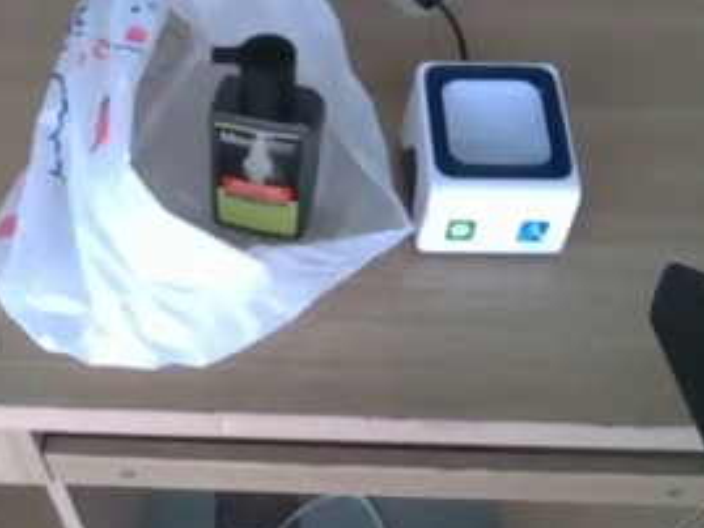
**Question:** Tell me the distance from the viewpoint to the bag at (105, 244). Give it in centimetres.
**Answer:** 42.3 centimetres

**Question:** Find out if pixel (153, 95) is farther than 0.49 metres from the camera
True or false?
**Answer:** true

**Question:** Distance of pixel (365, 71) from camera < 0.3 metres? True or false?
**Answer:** false

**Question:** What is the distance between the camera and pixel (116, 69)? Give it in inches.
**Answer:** 16.7 inches

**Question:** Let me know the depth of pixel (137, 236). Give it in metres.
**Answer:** 0.406 metres

